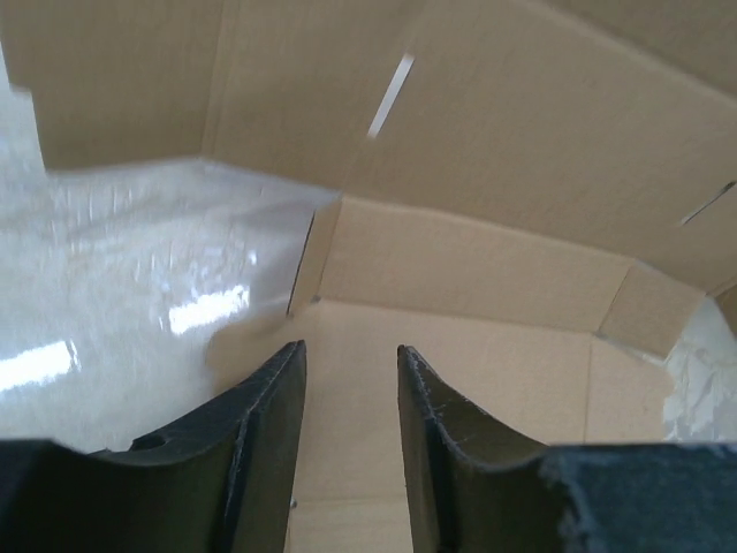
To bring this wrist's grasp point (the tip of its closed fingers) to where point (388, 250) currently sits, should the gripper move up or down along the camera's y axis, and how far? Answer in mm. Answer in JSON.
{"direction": "up", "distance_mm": 38}

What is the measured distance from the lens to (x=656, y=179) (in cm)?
20.0

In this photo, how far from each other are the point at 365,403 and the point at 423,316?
55 millimetres

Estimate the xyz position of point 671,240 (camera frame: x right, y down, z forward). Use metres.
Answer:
(0.157, -0.021, 0.236)

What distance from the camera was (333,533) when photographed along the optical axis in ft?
0.658

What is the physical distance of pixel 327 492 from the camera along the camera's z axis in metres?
0.202

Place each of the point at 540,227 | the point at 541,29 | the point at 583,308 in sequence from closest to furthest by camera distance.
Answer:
the point at 541,29, the point at 540,227, the point at 583,308

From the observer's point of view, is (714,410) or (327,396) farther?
(714,410)

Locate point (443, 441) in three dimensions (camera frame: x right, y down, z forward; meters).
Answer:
(0.011, 0.026, 0.072)

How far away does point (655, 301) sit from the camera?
264 millimetres

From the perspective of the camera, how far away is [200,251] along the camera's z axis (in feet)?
0.659

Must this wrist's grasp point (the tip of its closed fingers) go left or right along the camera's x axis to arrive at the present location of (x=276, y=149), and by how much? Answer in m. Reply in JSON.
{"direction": "left", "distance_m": 0.028}

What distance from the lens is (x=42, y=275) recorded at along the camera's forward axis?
175 mm

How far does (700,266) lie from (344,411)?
0.702 feet

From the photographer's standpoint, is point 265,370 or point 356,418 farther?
point 356,418

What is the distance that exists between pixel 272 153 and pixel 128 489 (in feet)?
0.460

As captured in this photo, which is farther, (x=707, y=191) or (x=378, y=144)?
(x=707, y=191)

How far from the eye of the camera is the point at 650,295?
0.263m

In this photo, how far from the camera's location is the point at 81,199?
18.5cm

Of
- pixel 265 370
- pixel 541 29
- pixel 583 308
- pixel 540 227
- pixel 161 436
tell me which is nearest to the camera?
pixel 161 436

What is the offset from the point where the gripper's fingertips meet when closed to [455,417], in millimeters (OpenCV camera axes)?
(23, 2, -62)

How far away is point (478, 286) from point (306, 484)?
0.422ft

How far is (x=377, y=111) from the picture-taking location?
15.9 centimetres

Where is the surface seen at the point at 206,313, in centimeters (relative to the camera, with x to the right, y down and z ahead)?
(-7.4, 1.5, 19.7)

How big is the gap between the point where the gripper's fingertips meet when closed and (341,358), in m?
0.071

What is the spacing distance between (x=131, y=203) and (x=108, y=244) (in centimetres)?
2.1

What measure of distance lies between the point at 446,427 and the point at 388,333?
151mm
